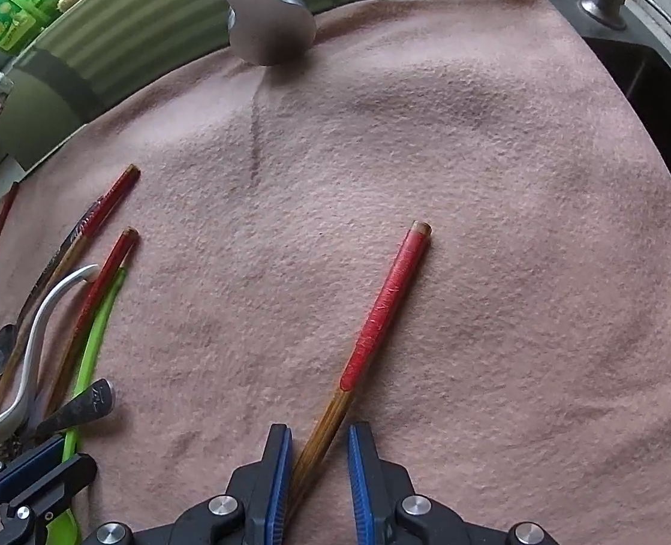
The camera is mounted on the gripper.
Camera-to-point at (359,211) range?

0.138 metres

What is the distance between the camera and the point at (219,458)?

0.122 metres

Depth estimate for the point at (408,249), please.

0.125 metres

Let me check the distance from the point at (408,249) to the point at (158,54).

0.275 metres

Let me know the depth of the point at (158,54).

0.246 metres

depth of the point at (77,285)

0.172 metres

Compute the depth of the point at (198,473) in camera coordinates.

0.121 metres

